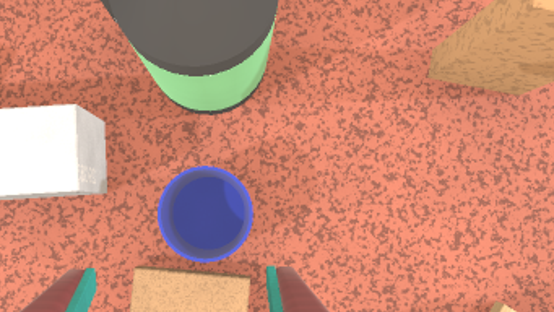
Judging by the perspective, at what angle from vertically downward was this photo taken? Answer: About 6°.
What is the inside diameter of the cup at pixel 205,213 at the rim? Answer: About 4.5 cm.
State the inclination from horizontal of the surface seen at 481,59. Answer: About 90°.
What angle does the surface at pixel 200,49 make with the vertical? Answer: About 33°.
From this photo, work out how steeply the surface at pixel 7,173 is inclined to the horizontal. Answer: About 0°.
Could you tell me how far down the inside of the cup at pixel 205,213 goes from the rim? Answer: About 3.4 cm.
